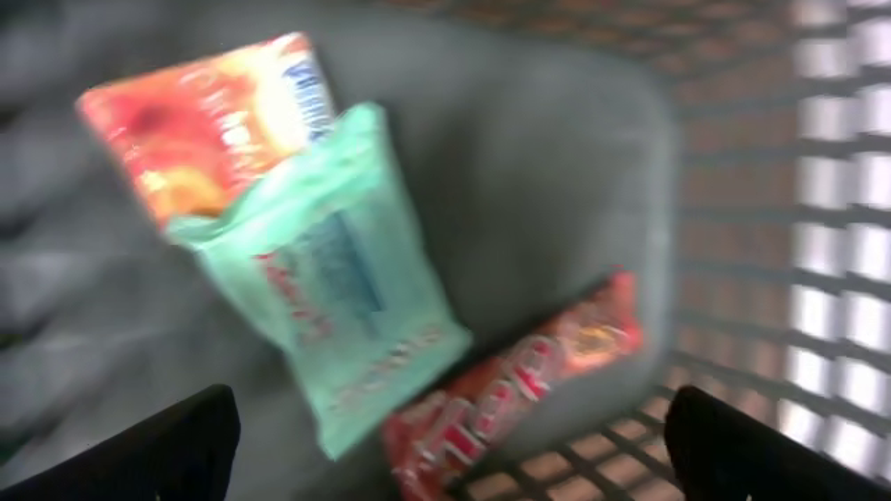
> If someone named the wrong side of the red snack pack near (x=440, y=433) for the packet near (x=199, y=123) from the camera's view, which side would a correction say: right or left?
left
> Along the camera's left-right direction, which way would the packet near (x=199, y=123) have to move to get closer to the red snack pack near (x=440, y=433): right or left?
right
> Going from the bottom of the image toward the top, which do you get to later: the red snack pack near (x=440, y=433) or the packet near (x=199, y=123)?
the packet
